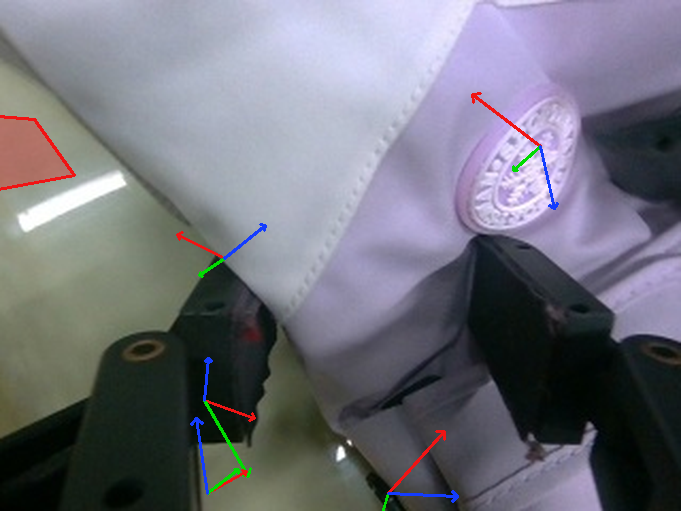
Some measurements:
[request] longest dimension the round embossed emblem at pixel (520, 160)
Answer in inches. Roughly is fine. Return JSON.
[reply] {"result_in": 1}
